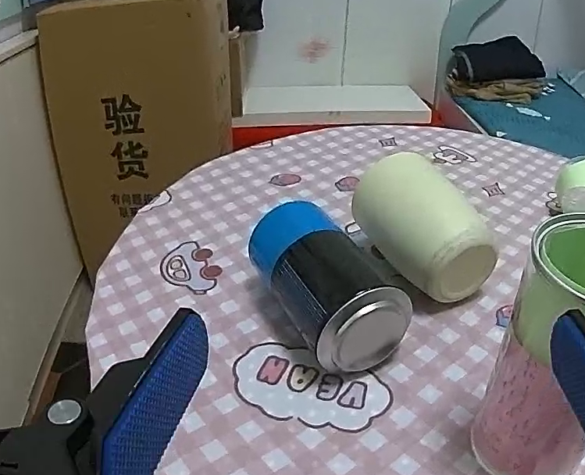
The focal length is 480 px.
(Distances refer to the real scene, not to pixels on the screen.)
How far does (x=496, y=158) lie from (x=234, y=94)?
107.9 centimetres

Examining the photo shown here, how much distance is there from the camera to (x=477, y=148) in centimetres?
56.1

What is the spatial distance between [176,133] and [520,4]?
1415 mm

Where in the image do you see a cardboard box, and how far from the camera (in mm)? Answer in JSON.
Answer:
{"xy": [142, 116], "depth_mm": 1106}

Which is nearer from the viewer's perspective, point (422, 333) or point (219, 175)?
point (422, 333)

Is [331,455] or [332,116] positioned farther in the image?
[332,116]

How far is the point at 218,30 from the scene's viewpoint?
112.9 centimetres

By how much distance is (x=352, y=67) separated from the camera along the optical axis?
176.4 cm

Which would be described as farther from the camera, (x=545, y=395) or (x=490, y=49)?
(x=490, y=49)

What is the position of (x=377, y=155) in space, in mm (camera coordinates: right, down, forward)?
(98, -94, 547)

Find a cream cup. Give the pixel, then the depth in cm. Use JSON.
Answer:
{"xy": [423, 237], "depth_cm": 31.4}

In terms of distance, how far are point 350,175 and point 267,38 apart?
136.5cm

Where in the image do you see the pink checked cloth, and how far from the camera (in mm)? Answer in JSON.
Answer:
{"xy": [376, 467], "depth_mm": 235}

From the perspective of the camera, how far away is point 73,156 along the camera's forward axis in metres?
1.169

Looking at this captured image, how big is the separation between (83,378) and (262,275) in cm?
105.4

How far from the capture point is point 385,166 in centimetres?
35.9

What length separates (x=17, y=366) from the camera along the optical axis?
37.60 inches

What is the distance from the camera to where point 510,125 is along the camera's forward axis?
1.352 metres

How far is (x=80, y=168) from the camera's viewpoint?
1187 mm

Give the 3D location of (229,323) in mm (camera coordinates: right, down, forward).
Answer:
(-45, 60, 332)
